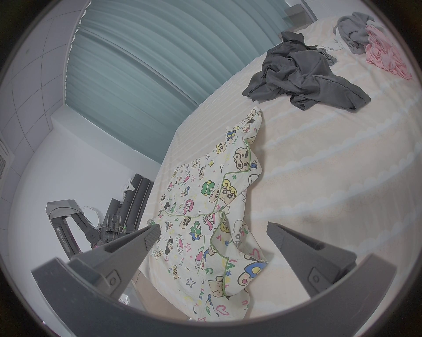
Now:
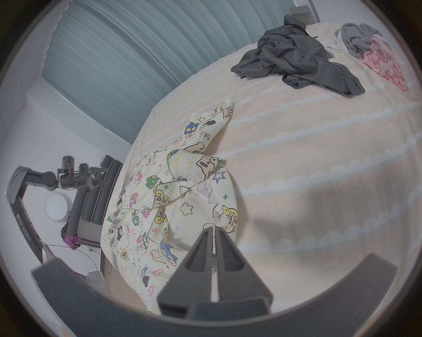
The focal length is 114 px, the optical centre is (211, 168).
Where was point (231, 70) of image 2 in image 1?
[243, 93]
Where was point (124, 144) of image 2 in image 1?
[153, 164]
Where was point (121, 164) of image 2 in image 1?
[151, 181]
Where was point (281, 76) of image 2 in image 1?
[288, 97]
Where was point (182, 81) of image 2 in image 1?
[200, 102]
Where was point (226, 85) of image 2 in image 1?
[241, 109]
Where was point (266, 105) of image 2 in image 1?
[276, 132]
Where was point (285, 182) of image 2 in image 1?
[290, 208]
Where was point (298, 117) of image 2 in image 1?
[305, 144]
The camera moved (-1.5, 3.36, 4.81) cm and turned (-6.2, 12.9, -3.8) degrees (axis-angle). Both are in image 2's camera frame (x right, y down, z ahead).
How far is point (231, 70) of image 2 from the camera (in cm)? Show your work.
In image 1: (243, 93)
Lens distortion: too large to triangulate
Depth ≈ 34.9 cm
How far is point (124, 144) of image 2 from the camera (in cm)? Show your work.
In image 1: (153, 164)
Lens distortion: too large to triangulate
Depth ≈ 195.6 cm
